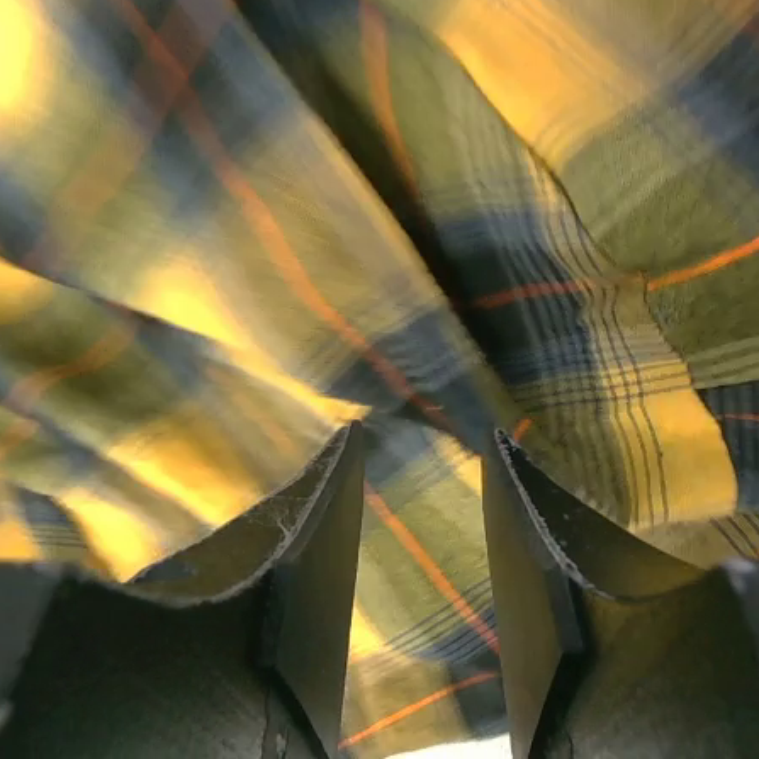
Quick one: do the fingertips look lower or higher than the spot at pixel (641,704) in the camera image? The fingertips are higher in the camera image.
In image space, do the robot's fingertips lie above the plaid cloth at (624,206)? No.
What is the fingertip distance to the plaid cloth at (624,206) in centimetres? 7.0 centimetres, roughly.
